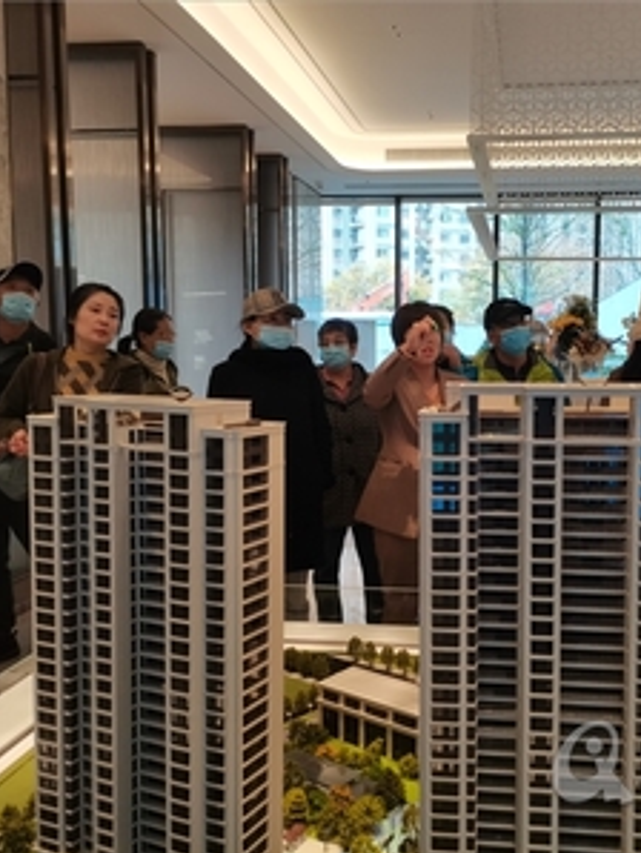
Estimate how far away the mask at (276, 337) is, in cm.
385.0
